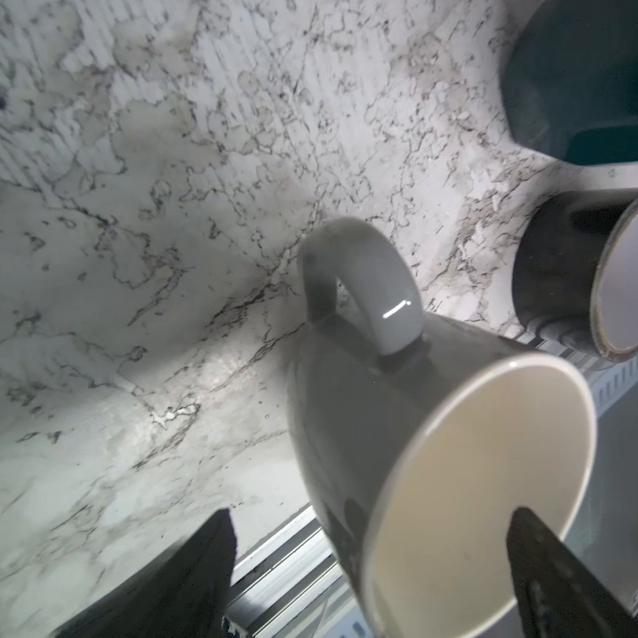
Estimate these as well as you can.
Operator: Along the line the hand is pointing, how far ahead of the fingertips does the mug at (383,382) lie?
Robot: Approximately 0.4 inches.
Operator: Estimate the left/right move needed to align the gripper with the mug at (383,382).
Robot: About 0.2 inches to the right.
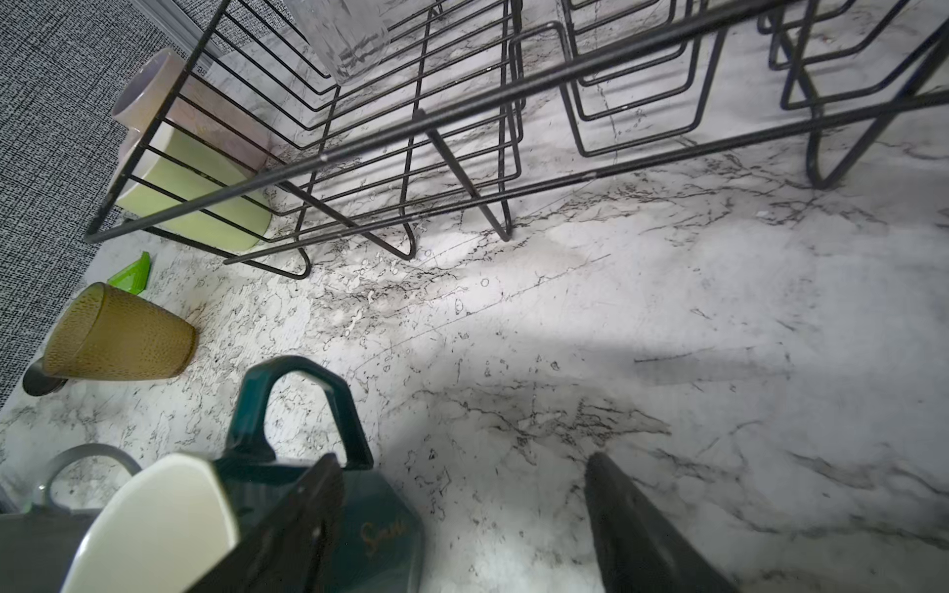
Operator: Along the line the hand is pointing, how far ahead of the fingertips does the dark teal mug lie?
Robot: Approximately 0.3 inches.
Operator: Estimate the left/right move needed to align the gripper with the dark teal mug.
Robot: About 1.2 inches to the left.
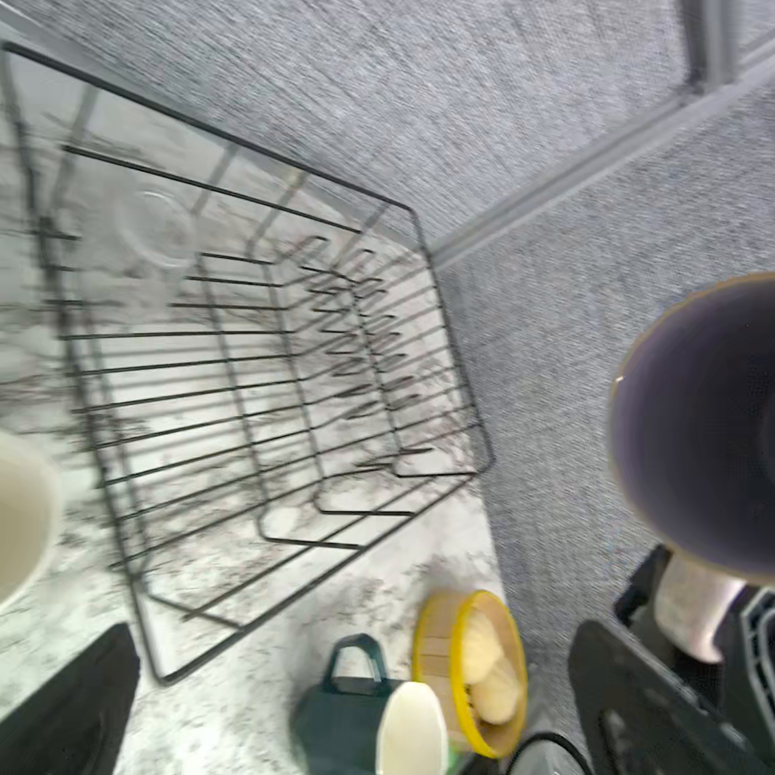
Operator: Along the line the hand is pointing, how far ahead of the fingertips does the dark teal mug lie?
Robot: Approximately 4.8 inches.
Operator: Estimate the left/right move needed to align the gripper with the dark teal mug.
Robot: About 0.6 inches to the right.
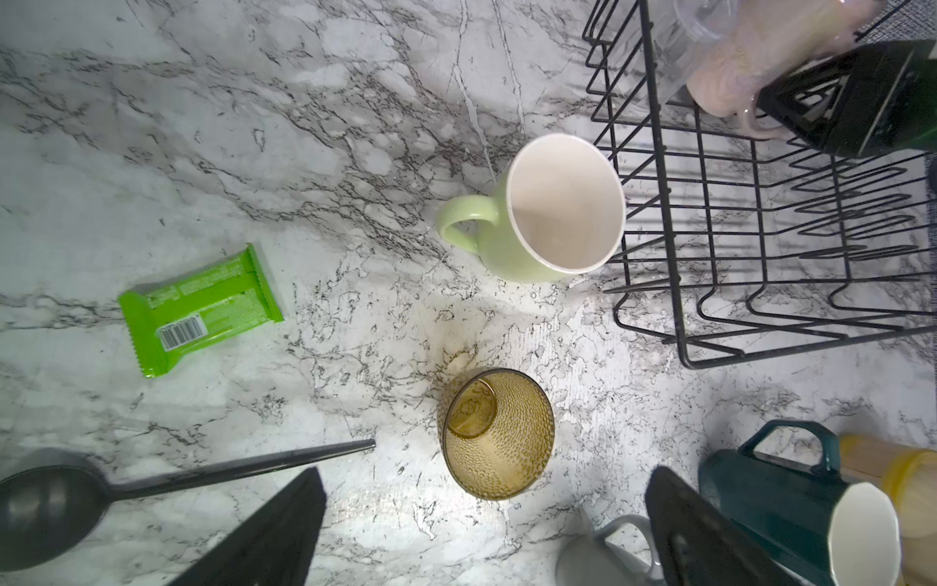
Operator: Along the line the hand is pointing, how far ahead of the fingertips does the pale green mug at (580,198) lie?
Robot: Approximately 7.0 inches.
Operator: Estimate the left/right move needed to align the gripper with the pale green mug at (580,198).
Robot: About 2.9 inches to the right.
